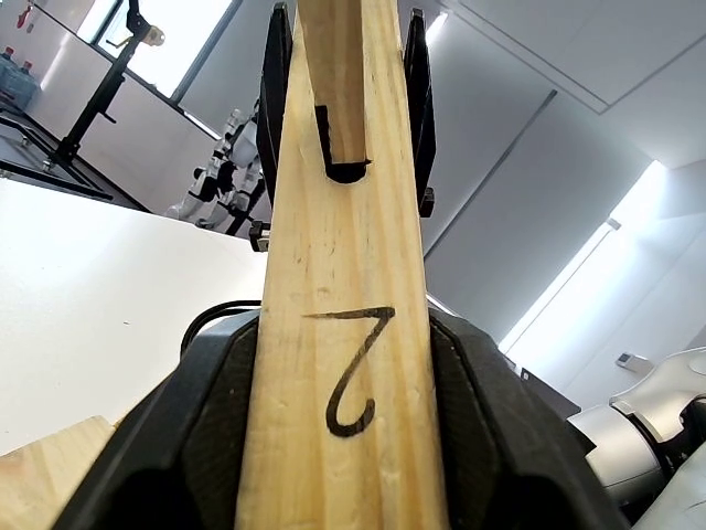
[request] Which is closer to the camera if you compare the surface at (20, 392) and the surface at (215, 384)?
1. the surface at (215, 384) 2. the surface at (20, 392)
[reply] 1
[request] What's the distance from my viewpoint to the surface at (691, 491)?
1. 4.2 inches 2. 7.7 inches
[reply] 2
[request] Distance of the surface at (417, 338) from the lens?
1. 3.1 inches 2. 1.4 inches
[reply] 1
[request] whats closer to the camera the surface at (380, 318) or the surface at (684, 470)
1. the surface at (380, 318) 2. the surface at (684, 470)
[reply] 1
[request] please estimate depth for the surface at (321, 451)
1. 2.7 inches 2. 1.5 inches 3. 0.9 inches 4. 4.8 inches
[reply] 1
